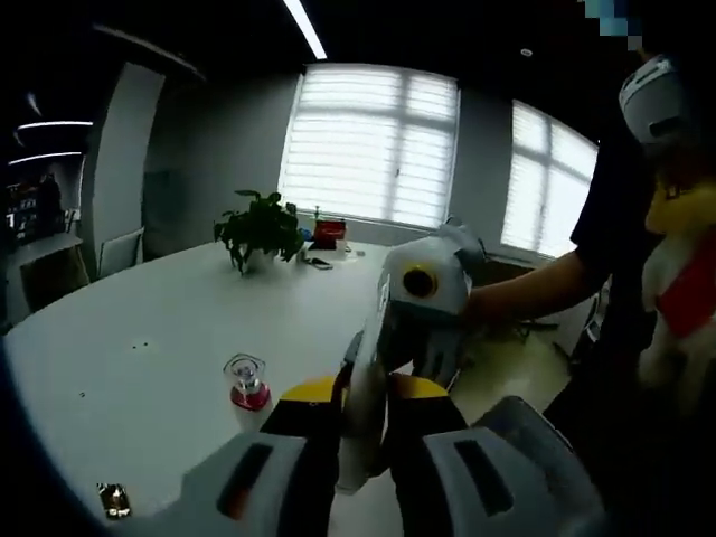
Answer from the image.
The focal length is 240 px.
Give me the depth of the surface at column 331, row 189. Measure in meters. 2.31 metres.
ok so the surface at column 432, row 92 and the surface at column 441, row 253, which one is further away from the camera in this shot The surface at column 432, row 92.
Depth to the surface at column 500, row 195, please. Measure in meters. 2.13 metres.
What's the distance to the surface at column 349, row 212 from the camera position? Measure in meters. 2.36 metres.
